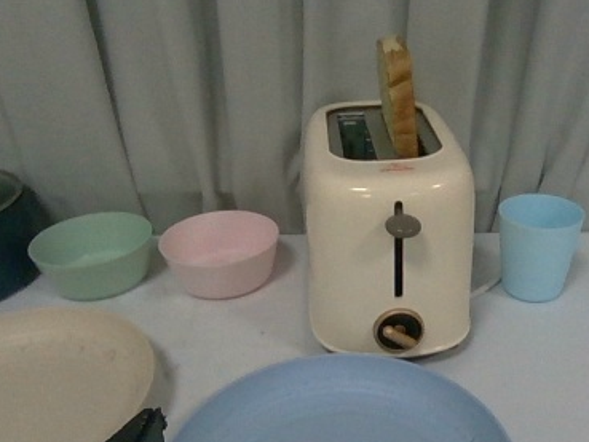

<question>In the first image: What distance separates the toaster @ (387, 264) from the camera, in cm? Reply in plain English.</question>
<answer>From where the picture was taken, the toaster @ (387, 264) is about 46.7 centimetres away.</answer>
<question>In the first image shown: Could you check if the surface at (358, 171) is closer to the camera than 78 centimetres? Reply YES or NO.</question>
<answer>YES</answer>
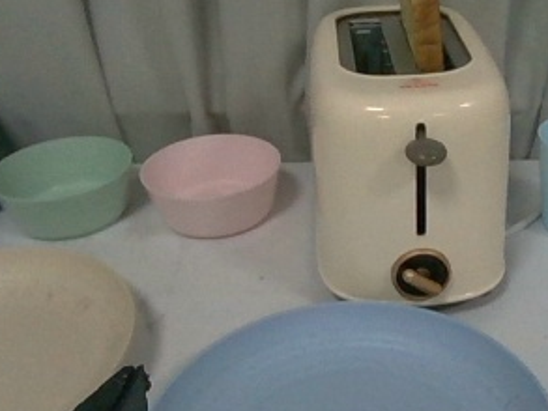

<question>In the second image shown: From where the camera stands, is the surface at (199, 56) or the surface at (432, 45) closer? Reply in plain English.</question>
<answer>Comparing the surface at (199, 56) with the surface at (432, 45), the nearer to the camera is the surface at (432, 45).</answer>
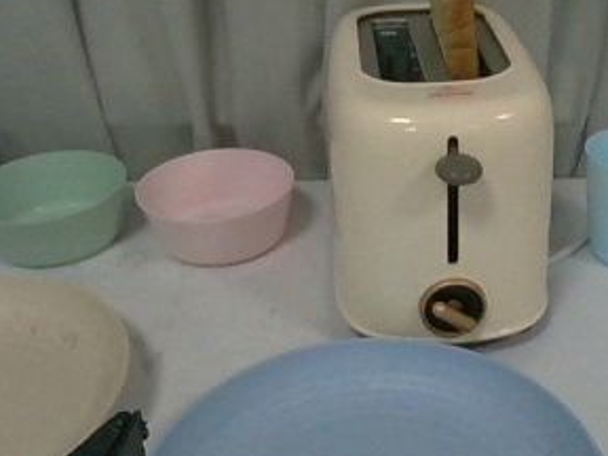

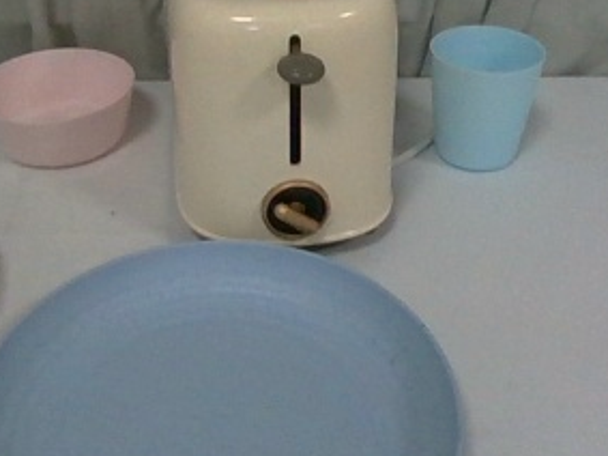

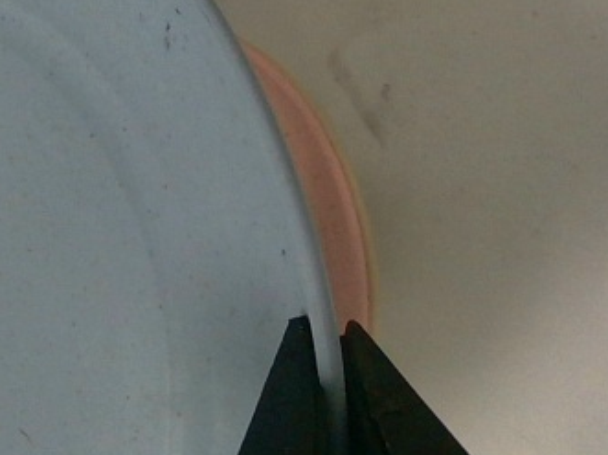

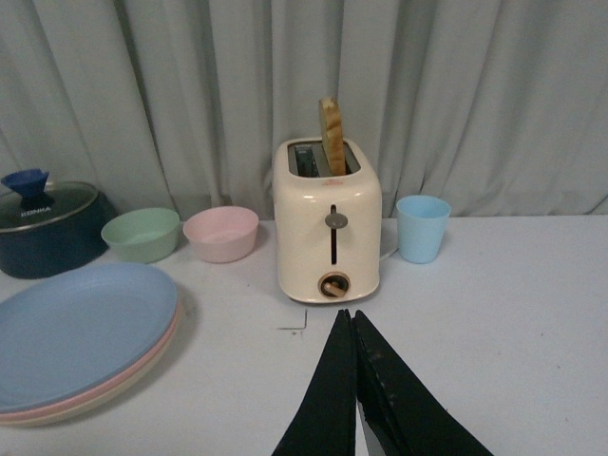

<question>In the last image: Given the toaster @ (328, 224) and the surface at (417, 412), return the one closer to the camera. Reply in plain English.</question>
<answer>Comparing the toaster @ (328, 224) and the surface at (417, 412), the smaller distance from the camera belongs to the surface at (417, 412).</answer>
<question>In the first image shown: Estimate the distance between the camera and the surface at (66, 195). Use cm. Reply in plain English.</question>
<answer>The camera sees the surface at (66, 195) at a depth of 71.9 centimetres.</answer>
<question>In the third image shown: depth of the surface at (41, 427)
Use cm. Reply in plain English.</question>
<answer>In camera coordinates, the surface at (41, 427) has a depth of 48.4 centimetres.</answer>
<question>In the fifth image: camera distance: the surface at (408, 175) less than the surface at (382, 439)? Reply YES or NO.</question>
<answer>NO</answer>
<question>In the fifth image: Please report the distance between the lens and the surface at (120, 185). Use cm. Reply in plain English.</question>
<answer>Looking through the camera, the surface at (120, 185) is about 12.2 centimetres away.</answer>
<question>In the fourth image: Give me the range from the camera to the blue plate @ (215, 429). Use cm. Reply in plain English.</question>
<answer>The distance from the camera to the blue plate @ (215, 429) comes out to 41.8 centimetres.</answer>
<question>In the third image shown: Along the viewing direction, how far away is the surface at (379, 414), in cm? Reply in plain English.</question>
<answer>The surface at (379, 414) appears at a camera distance of 46.7 centimetres.</answer>
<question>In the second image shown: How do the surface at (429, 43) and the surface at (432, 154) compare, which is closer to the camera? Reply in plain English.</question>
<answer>Of the two, the surface at (429, 43) and the surface at (432, 154), the one nearest the camera is the surface at (432, 154).</answer>
